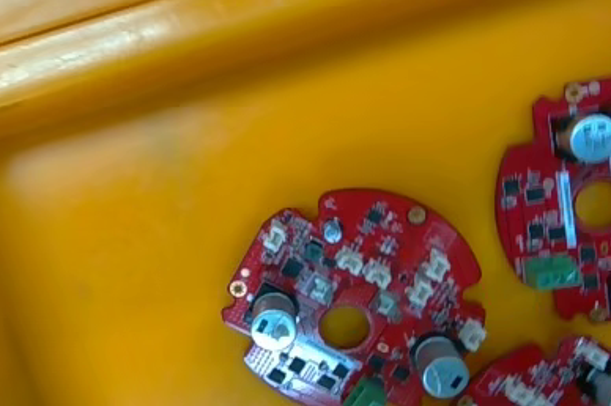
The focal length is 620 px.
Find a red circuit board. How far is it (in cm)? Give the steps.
Location: (537, 195)
Edge pixels: (564, 93), (564, 317)
Size in pixels = 317 - 93 = 224 px
Physical size: about 8.4 cm
Distance = focal length * physical size / size in pixels = 620 * 8.4 / 224 = 23.2 cm
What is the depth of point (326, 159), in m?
0.23
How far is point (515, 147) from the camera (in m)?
0.23
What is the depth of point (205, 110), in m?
0.22
